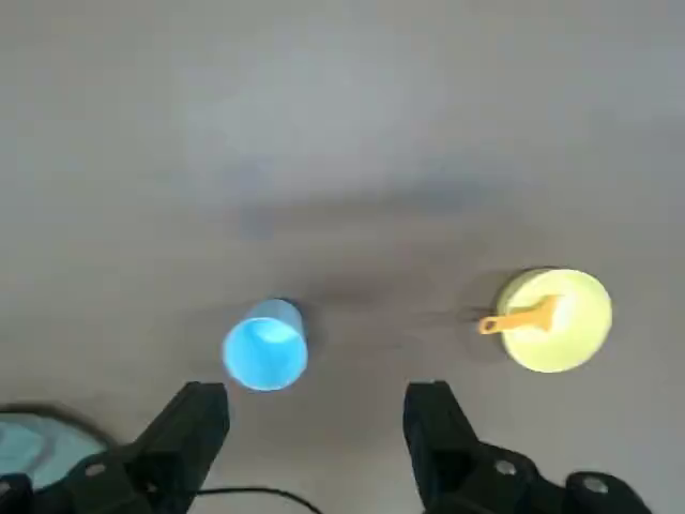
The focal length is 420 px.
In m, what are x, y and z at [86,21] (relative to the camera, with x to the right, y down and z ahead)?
(-0.244, -0.225, 0.386)

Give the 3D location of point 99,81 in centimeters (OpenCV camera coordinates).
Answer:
(-24.0, -17.5, 39.9)

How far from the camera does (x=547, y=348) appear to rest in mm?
478

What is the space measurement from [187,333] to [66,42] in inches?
12.28

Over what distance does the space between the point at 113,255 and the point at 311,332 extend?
23.0cm

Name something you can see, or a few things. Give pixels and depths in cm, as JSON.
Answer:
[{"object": "yellow cup", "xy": [566, 332], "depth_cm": 47.9}]

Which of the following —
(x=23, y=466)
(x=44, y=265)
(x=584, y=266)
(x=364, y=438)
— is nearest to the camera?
(x=23, y=466)

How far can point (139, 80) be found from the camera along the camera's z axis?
40.1 cm

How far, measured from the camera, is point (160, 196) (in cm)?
42.9

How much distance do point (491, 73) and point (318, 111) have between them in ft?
0.592

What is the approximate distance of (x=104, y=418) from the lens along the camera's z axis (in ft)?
1.607

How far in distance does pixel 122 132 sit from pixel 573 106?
463 mm

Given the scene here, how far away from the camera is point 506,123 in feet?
1.413

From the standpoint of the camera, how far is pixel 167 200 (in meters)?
0.430

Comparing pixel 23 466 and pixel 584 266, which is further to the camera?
pixel 584 266

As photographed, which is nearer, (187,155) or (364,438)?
(187,155)

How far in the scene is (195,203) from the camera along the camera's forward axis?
1.420 ft

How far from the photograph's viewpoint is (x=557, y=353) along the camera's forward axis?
470 mm
